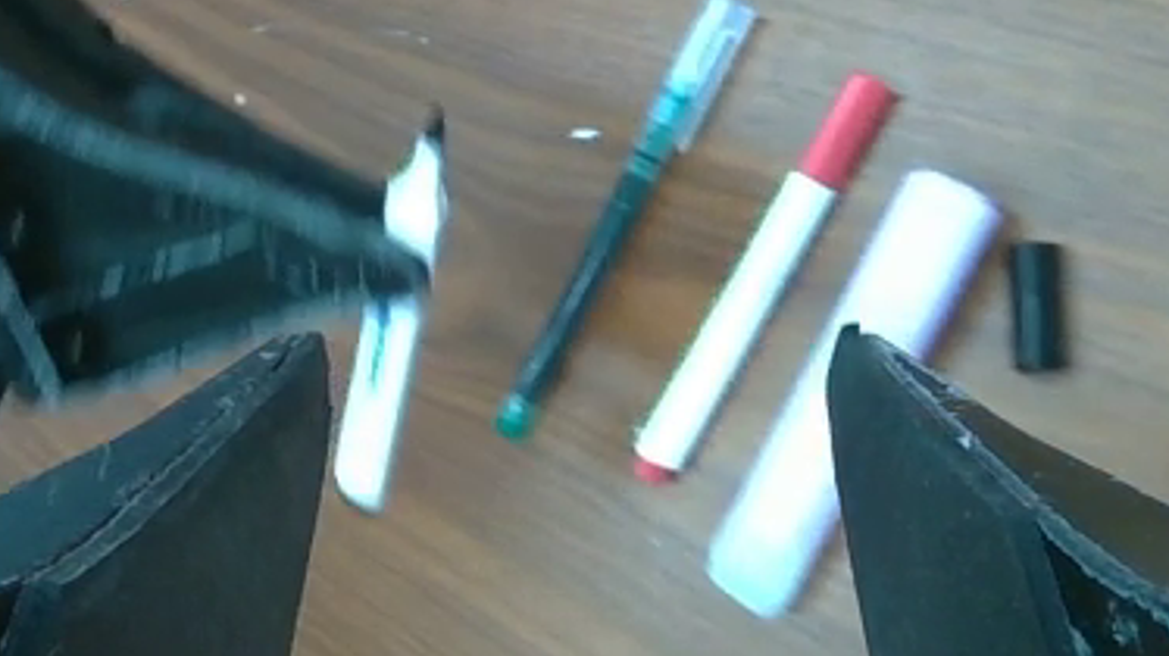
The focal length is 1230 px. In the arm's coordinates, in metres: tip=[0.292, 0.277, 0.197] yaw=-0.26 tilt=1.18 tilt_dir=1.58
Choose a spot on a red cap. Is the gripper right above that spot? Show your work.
Red cap: pixel (861, 107)
Where the gripper would land: (977, 429)
Offset right in the image: about -0.019 m
Offset up in the image: about 0.081 m
Image right, in the arm's axes = (cos(yaw), sin(yaw)) = (cos(-0.26), sin(-0.26)) = (0.966, -0.257)
Image up, in the arm's axes = (-sin(yaw), cos(yaw)) = (0.257, 0.966)
Move = offset right * image right + offset up * image up = -0.019 * (0.966, -0.257) + 0.081 * (0.257, 0.966) = (0.002, 0.083) m
Goal = tip + move = (0.292, 0.277) + (0.002, 0.083) = (0.294, 0.360) m
Distance to move = sqrt(0.002^2 + 0.083^2) = 0.083 m
Lined up (within 0.02 m)? 0.083 >= 0.02, so no
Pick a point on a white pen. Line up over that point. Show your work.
White pen: pixel (667, 442)
Where the gripper would land: (977, 429)
Offset right in the image: about -0.079 m
Offset up in the image: about -0.002 m
Image right, in the arm's axes = (cos(yaw), sin(yaw)) = (cos(-0.26), sin(-0.26)) = (0.966, -0.257)
Image up, in the arm's axes = (-sin(yaw), cos(yaw)) = (0.257, 0.966)
Move = offset right * image right + offset up * image up = -0.079 * (0.966, -0.257) + (-0.002) * (0.257, 0.966) = (-0.077, 0.018) m
Goal = tip + move = (0.292, 0.277) + (-0.077, 0.018) = (0.215, 0.295) m
Distance to move = sqrt((-0.077)^2 + 0.018^2) = 0.079 m
Lined up before the move (within 0.02 m)? 0.079 >= 0.02, so no
